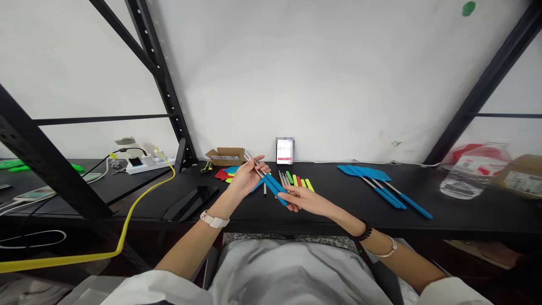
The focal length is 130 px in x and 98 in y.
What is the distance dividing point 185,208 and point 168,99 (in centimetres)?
63.6

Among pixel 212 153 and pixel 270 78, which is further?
pixel 212 153

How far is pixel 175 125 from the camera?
59.5cm

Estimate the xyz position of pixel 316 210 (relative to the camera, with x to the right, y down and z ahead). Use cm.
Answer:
(8.0, 14.5, 25.6)

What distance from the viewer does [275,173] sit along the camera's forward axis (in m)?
0.558

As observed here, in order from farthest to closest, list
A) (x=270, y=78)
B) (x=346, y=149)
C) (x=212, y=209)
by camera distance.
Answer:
(x=346, y=149) > (x=270, y=78) > (x=212, y=209)

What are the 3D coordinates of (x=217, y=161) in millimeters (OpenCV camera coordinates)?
(-255, 55, 617)

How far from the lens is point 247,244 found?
1.319 ft

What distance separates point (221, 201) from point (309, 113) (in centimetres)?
53.3

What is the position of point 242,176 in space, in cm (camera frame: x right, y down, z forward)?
(-6.6, 6.6, 28.2)

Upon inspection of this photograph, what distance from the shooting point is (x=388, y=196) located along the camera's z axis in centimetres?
38.9

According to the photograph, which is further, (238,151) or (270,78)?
(238,151)

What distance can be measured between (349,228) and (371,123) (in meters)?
0.571

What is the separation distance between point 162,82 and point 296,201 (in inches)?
27.33

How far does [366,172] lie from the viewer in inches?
21.37

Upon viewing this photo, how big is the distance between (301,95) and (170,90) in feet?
1.683

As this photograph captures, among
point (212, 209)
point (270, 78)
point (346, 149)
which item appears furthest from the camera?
point (346, 149)

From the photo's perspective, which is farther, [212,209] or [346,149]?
[346,149]

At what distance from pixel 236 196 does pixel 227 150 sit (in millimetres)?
449

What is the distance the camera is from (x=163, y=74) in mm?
483

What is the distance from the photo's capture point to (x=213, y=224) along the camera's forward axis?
0.239m

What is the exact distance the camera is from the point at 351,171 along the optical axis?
545mm

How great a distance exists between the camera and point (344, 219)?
0.246 m
